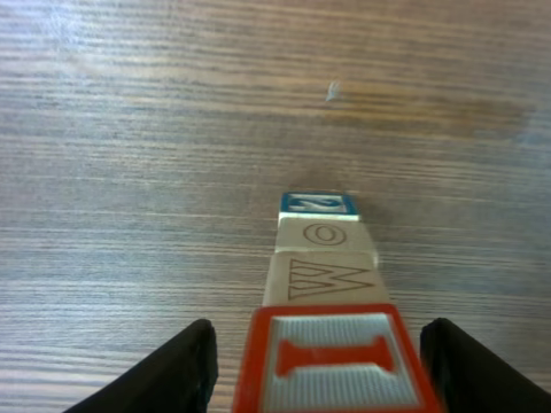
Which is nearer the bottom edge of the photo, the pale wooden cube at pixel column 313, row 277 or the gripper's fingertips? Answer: the gripper's fingertips
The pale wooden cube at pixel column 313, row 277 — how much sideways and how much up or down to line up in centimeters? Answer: 0.2 cm left and 1.7 cm up
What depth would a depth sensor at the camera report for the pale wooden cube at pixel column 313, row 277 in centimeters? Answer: 9.2 cm
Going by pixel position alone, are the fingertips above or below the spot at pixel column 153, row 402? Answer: above
